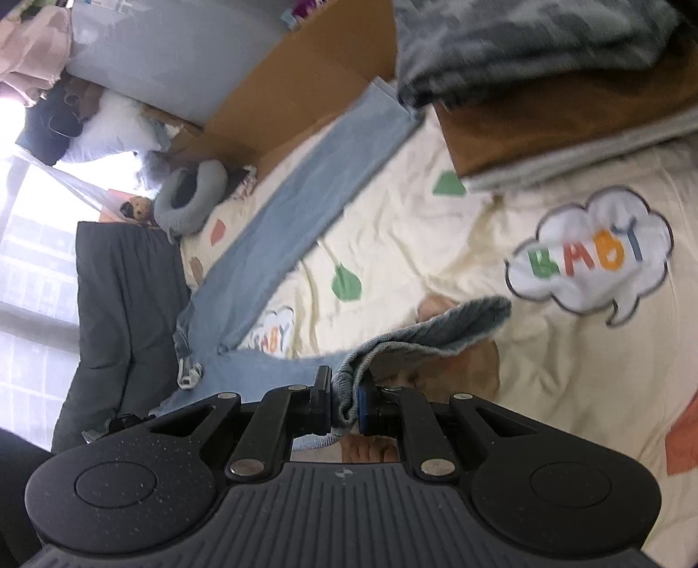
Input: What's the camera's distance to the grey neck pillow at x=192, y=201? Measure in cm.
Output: 87 cm.
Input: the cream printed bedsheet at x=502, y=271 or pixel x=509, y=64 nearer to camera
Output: Pixel x=509, y=64.
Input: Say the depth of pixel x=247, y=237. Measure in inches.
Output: 30 in.
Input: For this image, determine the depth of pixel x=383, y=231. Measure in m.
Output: 0.44 m.
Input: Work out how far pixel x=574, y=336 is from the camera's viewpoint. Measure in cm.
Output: 23 cm.
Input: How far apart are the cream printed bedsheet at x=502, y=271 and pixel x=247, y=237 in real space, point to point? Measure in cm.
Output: 63 cm.
